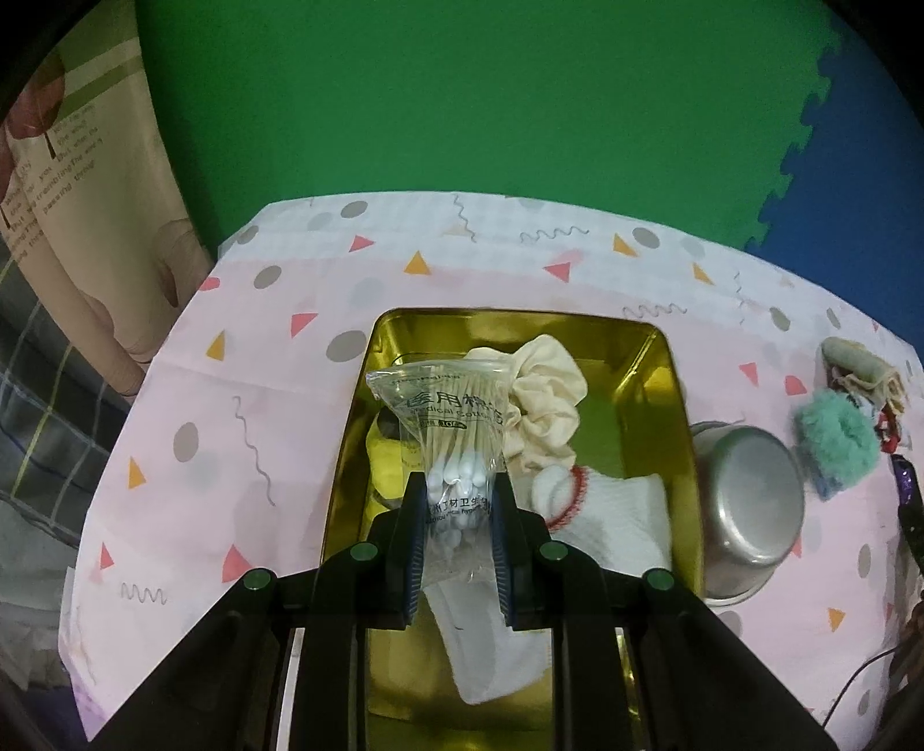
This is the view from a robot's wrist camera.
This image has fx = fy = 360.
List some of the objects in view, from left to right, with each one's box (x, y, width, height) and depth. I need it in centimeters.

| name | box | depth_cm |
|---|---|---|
| gold metal tray | [323, 308, 380, 443] | 22.3 |
| yellow black object | [365, 417, 40, 90] | 17.7 |
| white sock | [424, 579, 128, 126] | 12.7 |
| beige rolled cloth | [466, 334, 121, 140] | 18.6 |
| white sock | [531, 466, 140, 111] | 14.4 |

